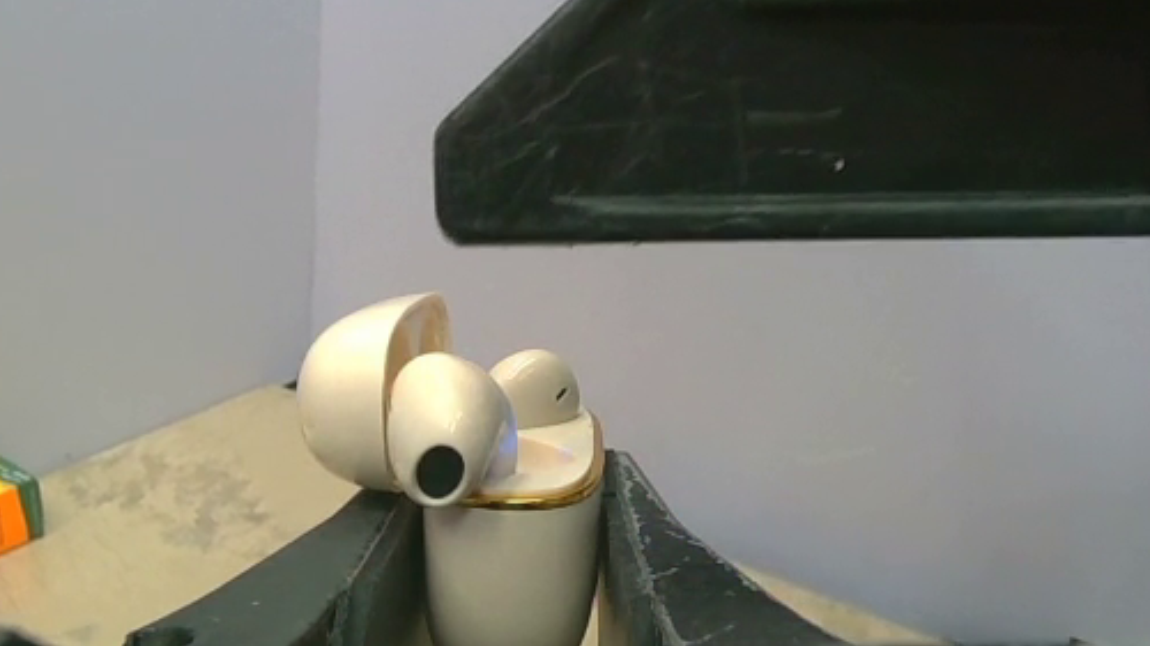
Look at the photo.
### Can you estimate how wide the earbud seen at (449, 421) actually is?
0.6 inches

